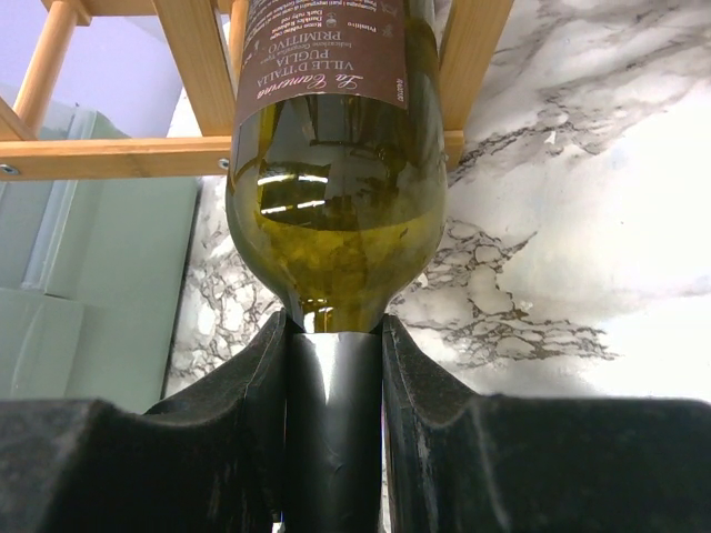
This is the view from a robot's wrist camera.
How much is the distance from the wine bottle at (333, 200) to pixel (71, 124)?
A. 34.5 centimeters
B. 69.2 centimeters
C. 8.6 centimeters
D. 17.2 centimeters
A
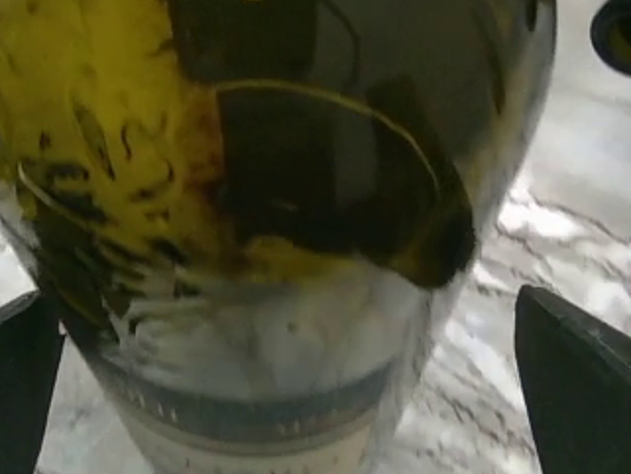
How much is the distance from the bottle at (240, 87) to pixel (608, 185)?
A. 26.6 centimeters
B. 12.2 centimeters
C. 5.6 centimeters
A
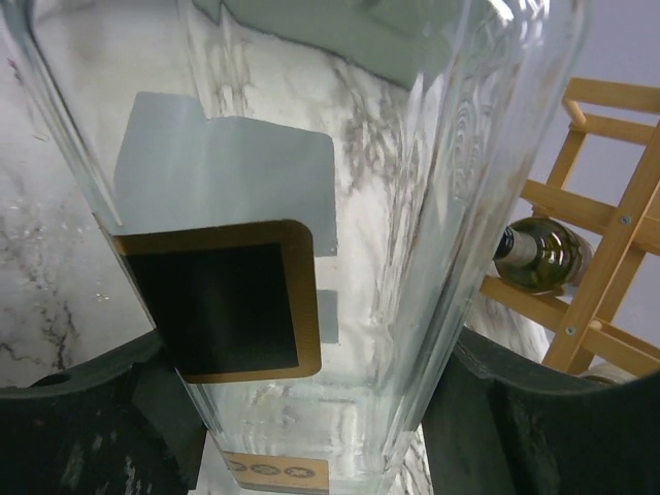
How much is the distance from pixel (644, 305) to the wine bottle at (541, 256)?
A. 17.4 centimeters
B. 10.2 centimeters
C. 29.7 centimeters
C
